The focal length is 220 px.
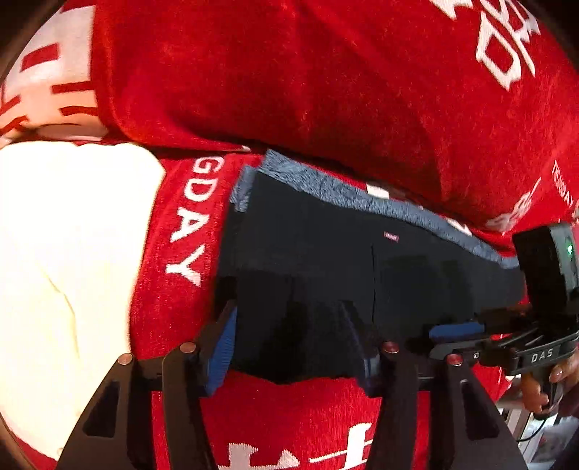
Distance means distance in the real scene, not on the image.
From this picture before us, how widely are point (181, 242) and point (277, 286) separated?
0.094 meters

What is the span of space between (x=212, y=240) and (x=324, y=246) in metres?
0.099

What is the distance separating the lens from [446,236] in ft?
0.852

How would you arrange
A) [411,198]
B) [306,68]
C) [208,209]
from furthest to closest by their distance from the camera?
[411,198] → [208,209] → [306,68]

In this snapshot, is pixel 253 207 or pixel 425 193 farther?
pixel 425 193

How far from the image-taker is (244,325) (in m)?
0.150

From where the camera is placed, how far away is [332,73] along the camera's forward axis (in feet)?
0.440

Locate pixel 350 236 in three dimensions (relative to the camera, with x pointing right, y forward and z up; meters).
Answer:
(0.057, 0.209, 0.009)

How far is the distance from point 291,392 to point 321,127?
0.236 metres

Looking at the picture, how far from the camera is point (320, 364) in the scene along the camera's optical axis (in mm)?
158

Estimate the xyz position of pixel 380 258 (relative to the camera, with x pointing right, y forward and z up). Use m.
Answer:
(0.090, 0.213, -0.013)

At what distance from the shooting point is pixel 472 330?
0.341 ft

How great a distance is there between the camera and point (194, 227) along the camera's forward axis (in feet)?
0.625

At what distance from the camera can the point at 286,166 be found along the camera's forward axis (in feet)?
0.680

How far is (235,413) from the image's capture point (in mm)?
134

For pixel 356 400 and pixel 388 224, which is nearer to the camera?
pixel 356 400

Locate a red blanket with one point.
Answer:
[325, 90]

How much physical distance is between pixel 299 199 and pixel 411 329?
16.6 centimetres
